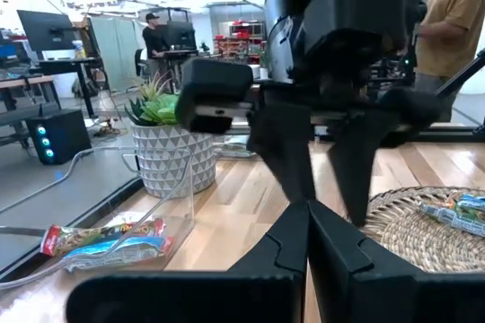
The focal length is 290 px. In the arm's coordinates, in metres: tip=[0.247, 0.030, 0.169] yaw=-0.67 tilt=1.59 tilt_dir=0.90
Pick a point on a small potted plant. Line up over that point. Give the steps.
Small potted plant: pixel (157, 130)
Going straight down, the gripper lands: below the picture
Offset right in the picture ≈ -0.210 m
Offset up in the picture ≈ 0.345 m
Picture right, in the arm's axes = (cos(yaw), sin(yaw)) = (cos(-0.67), sin(-0.67)) = (0.784, -0.621)
Picture up, in the arm's axes = (-sin(yaw), cos(yaw)) = (0.621, 0.784)
Move = offset right × picture right + offset up × picture up = -0.210 × (0.784, -0.621) + 0.345 × (0.621, 0.784) = (0.050, 0.401) m
Target = tip + move = (0.247, 0.030) + (0.050, 0.401) = (0.297, 0.431) m
Distance to move = √(0.050² + 0.401²) = 0.404 m
Lined up already (within 0.02 m)? 0.404 ≥ 0.02, so no
